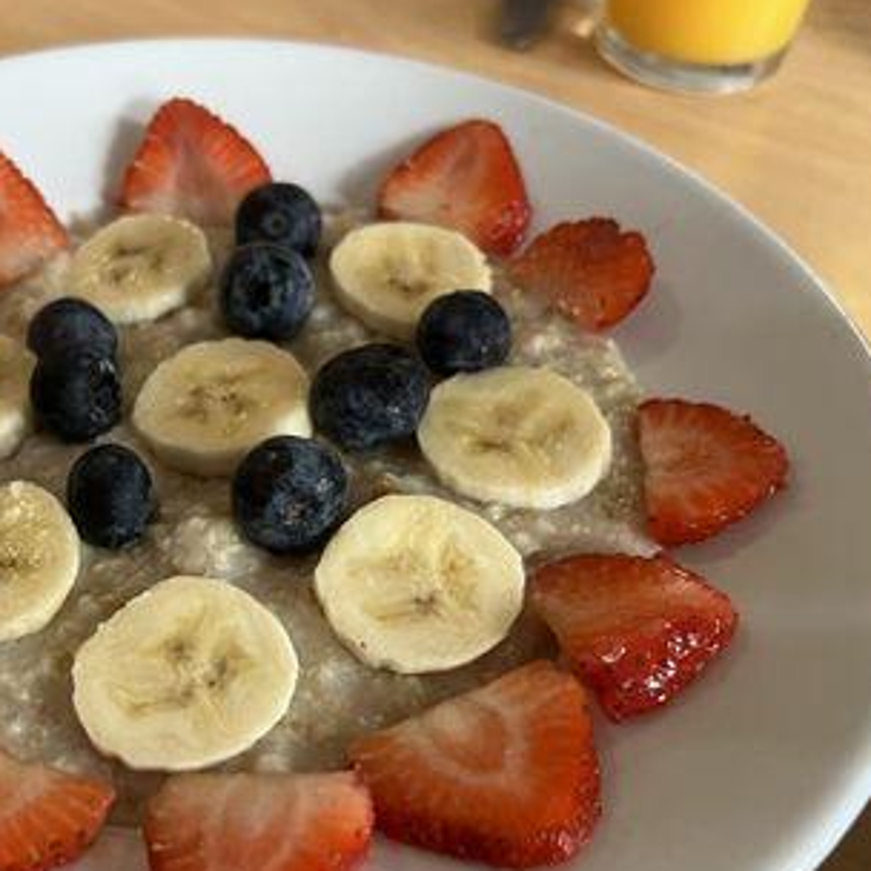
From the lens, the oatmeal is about 33.7 cm away.
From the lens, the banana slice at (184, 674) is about 31.7 cm away.
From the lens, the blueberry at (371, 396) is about 34.7 cm away.
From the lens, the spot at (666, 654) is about 31.4 cm away.
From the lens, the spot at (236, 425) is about 35.5 cm away.
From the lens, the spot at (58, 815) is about 29.9 cm away.
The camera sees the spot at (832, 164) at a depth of 45.4 cm.
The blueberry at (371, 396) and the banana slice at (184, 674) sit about 5.9 cm from each other.
